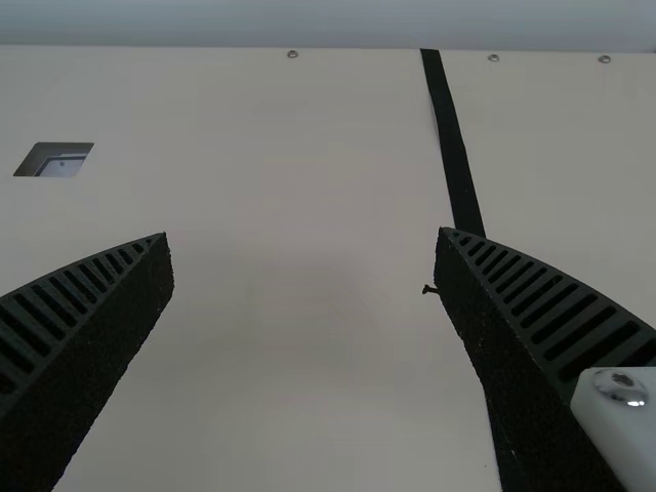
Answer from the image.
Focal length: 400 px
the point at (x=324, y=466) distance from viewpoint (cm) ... 23.4
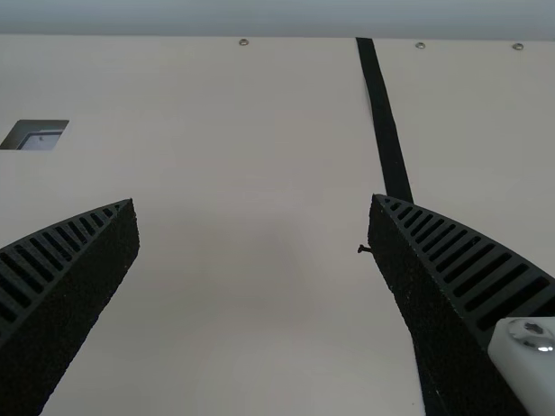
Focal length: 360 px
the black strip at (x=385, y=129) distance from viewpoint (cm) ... 39.8
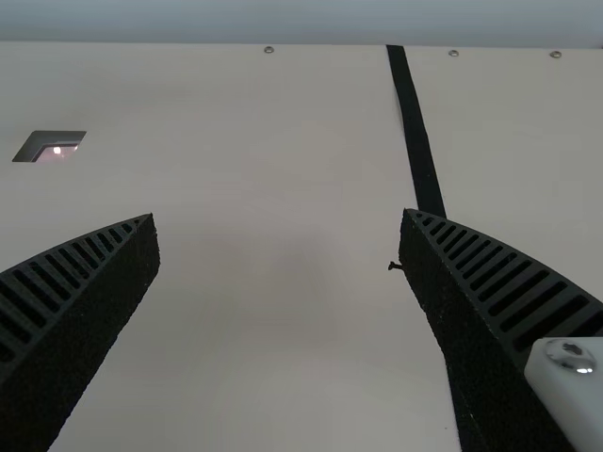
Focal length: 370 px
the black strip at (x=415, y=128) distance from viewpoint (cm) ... 40.9
